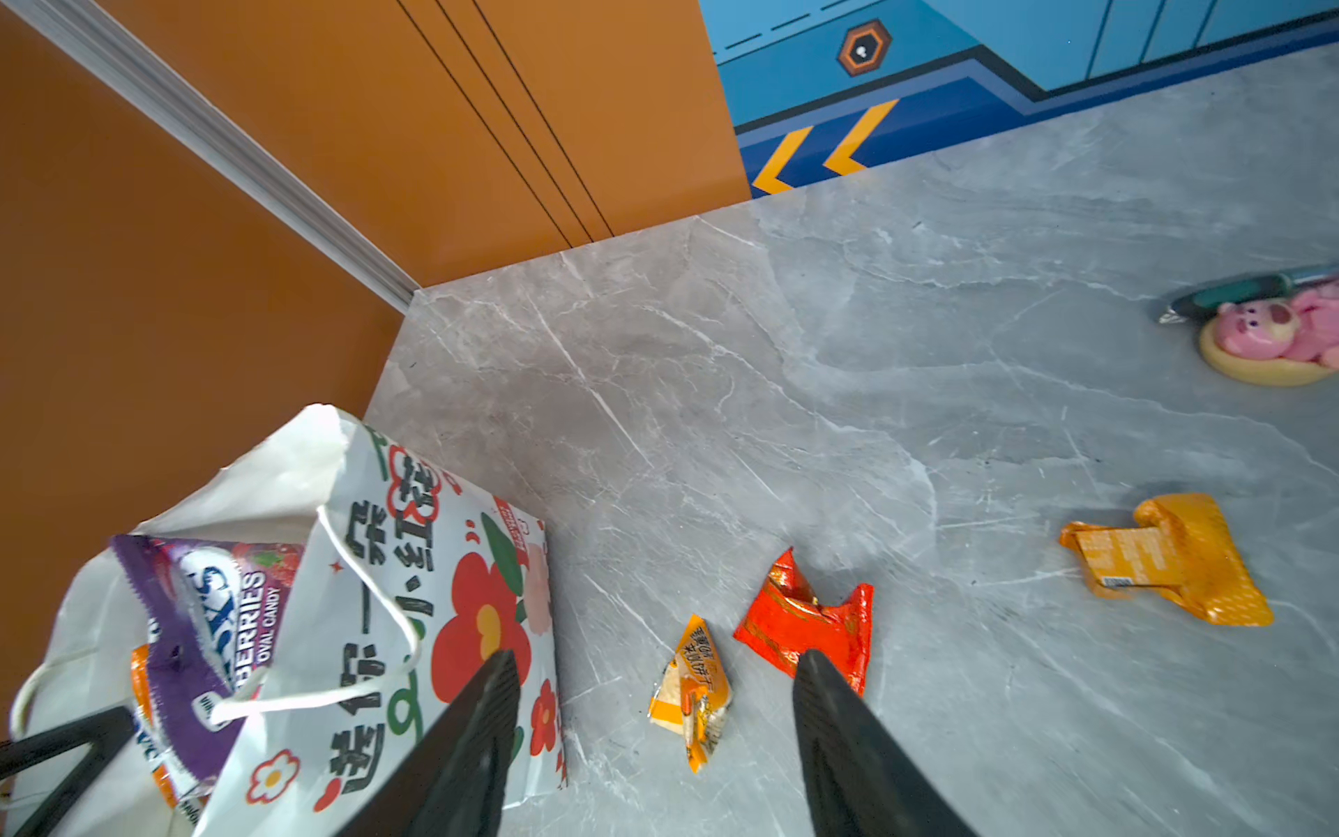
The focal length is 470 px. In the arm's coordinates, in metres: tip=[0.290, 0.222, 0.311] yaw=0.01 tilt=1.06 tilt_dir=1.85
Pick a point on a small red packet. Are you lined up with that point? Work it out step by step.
Small red packet: at (788, 626)
Spot straight below the gripper: (830, 694)
Offset right in the image: about -0.017 m
Offset up in the image: about 0.038 m
Image right, in the arm's axes = (cos(yaw), sin(yaw)) = (cos(0.01), sin(0.01)) = (1.000, 0.010)
Image up, in the arm's axes = (-sin(yaw), cos(yaw)) = (-0.010, 1.000)
Move = offset right * image right + offset up * image up = -0.017 * (1.000, 0.010) + 0.038 * (-0.010, 1.000) = (-0.017, 0.038) m
Goal = tip + move = (0.290, 0.222) + (-0.017, 0.038) = (0.273, 0.260) m
Distance to move = sqrt((-0.017)^2 + 0.038^2) = 0.042 m
Lined up (within 0.02 m)? 0.042 >= 0.02, so no
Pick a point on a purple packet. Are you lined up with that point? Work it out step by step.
Purple packet: at (211, 588)
Spot straight below the gripper: (830, 694)
Offset right in the image: about -0.293 m
Offset up in the image: about 0.049 m
Image right, in the arm's axes = (cos(yaw), sin(yaw)) = (cos(0.01), sin(0.01)) = (1.000, 0.010)
Image up, in the arm's axes = (-sin(yaw), cos(yaw)) = (-0.010, 1.000)
Move = offset right * image right + offset up * image up = -0.293 * (1.000, 0.010) + 0.049 * (-0.010, 1.000) = (-0.293, 0.046) m
Goal = tip + move = (0.290, 0.222) + (-0.293, 0.046) = (-0.003, 0.268) m
Distance to move = sqrt((-0.293)^2 + 0.046^2) = 0.297 m
Lined up (within 0.02 m)? 0.297 >= 0.02, so no
